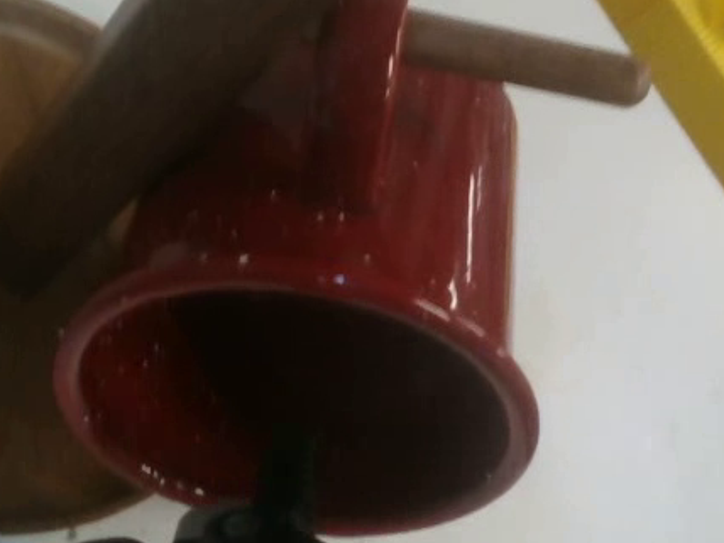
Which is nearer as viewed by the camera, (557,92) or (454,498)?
(557,92)

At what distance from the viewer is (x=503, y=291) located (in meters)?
0.213

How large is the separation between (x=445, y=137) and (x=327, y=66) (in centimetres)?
4.6

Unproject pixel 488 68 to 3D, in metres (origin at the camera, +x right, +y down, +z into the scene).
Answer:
(0.022, -0.036, 0.182)

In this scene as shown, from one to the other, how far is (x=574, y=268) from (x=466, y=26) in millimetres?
251

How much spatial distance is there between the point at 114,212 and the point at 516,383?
96 mm

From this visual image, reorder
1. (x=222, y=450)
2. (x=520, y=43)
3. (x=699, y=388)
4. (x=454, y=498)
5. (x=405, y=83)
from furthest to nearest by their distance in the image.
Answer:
(x=699, y=388) → (x=222, y=450) → (x=454, y=498) → (x=405, y=83) → (x=520, y=43)

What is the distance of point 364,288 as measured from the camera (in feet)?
0.589

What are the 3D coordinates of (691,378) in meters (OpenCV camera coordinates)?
(0.139, 0.045, 0.436)

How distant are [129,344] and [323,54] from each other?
0.099 meters

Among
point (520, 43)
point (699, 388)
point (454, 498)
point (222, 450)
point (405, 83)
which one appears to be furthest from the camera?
point (699, 388)

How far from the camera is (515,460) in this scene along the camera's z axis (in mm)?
215

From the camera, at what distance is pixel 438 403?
242 millimetres

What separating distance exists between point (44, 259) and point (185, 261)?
79 mm

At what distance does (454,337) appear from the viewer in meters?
0.187

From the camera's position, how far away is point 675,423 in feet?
1.375

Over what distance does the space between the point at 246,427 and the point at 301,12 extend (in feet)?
0.416

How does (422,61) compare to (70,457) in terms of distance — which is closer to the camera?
(422,61)

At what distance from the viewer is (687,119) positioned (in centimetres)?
77.7

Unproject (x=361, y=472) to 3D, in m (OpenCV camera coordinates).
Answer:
(0.000, 0.050, 0.253)

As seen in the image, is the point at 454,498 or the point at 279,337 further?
the point at 279,337

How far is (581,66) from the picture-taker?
0.586 ft

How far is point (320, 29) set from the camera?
0.175 meters
